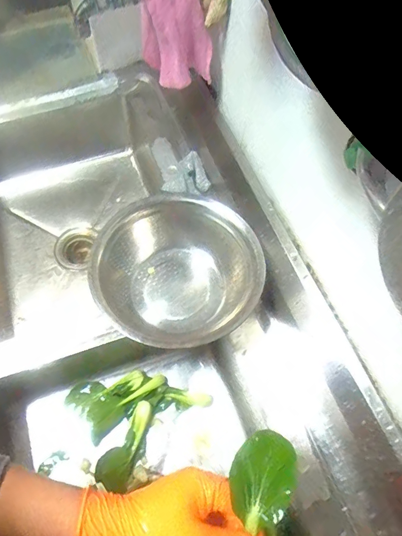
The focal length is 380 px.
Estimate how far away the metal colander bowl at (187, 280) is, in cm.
60.7
